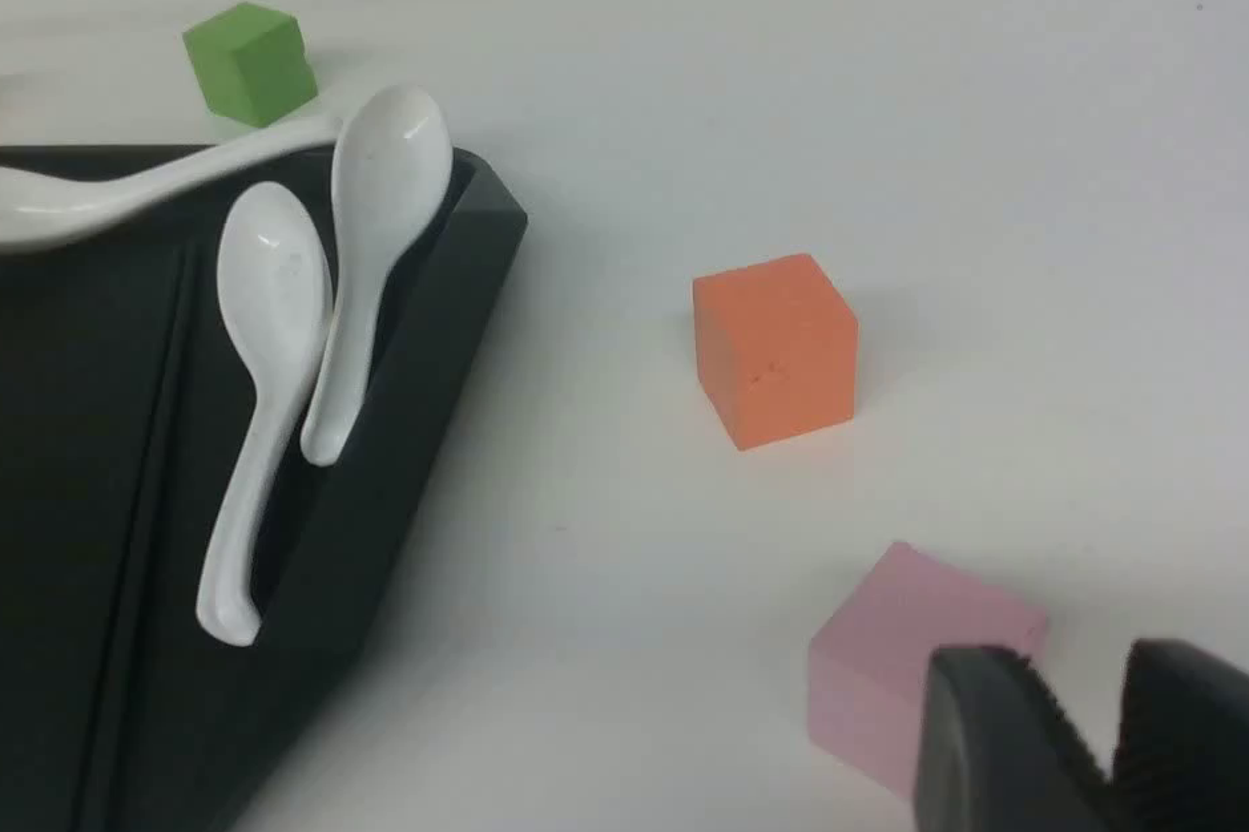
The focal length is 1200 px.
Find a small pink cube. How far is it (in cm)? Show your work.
Position in the image: (901, 650)
Endpoints: (835, 755), (983, 579)
Span in pixels = sqrt((983 - 835)**2 + (755 - 579)**2) = 230 px
True span ~ 5.0 cm
Depth = focal length * true span / span in pixels = 1200 * 5.0 / 230 = 26.1 cm
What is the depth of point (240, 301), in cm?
38.4
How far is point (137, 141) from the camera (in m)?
0.51
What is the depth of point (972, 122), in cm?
44.6
